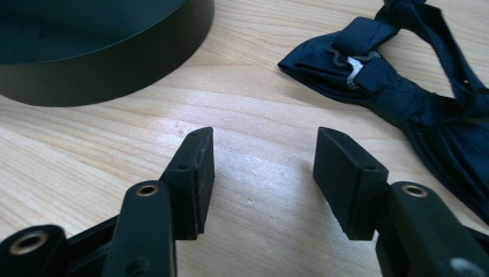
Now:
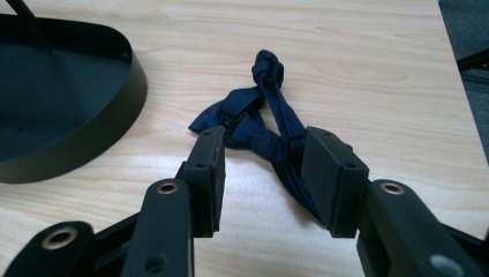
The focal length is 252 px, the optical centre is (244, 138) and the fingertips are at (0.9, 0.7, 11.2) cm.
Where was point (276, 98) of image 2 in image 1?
[441, 31]
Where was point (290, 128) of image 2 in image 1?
[470, 76]
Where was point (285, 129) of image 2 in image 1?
[461, 78]
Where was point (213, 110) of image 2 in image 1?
[321, 43]
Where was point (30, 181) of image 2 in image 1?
[55, 105]
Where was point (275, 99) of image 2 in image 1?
[436, 34]
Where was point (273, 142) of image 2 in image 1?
[420, 97]
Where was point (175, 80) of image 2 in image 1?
[251, 4]
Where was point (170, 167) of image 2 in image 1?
[252, 113]
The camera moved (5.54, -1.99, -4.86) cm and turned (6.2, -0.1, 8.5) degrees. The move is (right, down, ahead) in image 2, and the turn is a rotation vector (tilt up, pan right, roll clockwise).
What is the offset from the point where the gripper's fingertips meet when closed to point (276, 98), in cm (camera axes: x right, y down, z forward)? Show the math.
In image 1: (441, 31)
Lens distortion: small
Corrected for the turn = (441, 31) rotated by (-6.2, 0.1, -8.5) degrees = (418, 35)
Disparity in x = 418 - 276 = 142 px
Pixels from centre = 418 - 244 = 174 px
Depth = (focal length · move right - pixels from centre · move ahead) / disparity = (252 · 5.54 - 174 · (-4.86)) / 142 = (1396.08 - (-845.64)) / 142 = 2241.72 / 142 = 15.8 cm
Right of the camera = (x - centre x) · depth / focal length = (276 - 244) · 15.8 / 252 = 2.0 cm
Down from the camera = (y - centre y) · depth / focal length = (98 - 138) · 15.8 / 252 = -2.5 cm
Offset = (right, down, depth) - fingertips = (2.0, -2.5, 15.8) - (0.9, 0.7, 11.2) = (1.1, -3.2, 4.6) cm
Between the fingers? no
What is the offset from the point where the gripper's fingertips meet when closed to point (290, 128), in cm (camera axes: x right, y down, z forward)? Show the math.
In image 1: (470, 76)
Lens distortion: small
Corrected for the turn = (470, 76) rotated by (-6.2, 0.1, -8.5) degrees = (455, 72)
Disparity in x = 455 - 290 = 165 px
Pixels from centre = 455 - 244 = 211 px
Depth = (focal length · move right - pixels from centre · move ahead) / disparity = (252 · 5.54 - 211 · (-4.86)) / 165 = (1396.08 - (-1025.46)) / 165 = 2421.54 / 165 = 14.7 cm
Right of the camera = (x - centre x) · depth / focal length = (290 - 244) · 14.7 / 252 = 2.7 cm
Down from the camera = (y - centre y) · depth / focal length = (128 - 138) · 14.7 / 252 = -0.6 cm
Offset = (right, down, depth) - fingertips = (2.7, -0.6, 14.7) - (0.9, 0.7, 11.2) = (1.8, -1.3, 3.5) cm
Between the fingers? no
